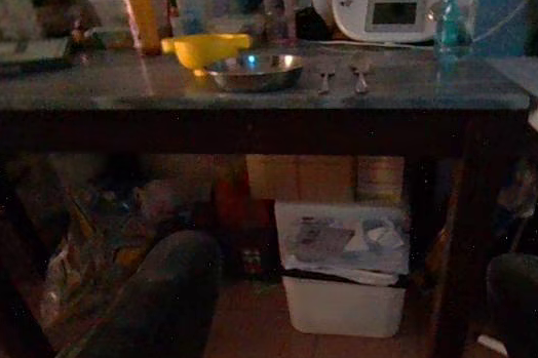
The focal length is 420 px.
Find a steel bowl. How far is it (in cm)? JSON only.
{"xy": [272, 74], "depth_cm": 56.3}
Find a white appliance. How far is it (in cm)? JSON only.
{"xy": [378, 15], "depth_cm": 85.6}
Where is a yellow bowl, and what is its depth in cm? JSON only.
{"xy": [197, 50], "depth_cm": 64.8}
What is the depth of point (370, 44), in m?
0.864
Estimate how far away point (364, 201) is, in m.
1.139
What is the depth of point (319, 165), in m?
1.103
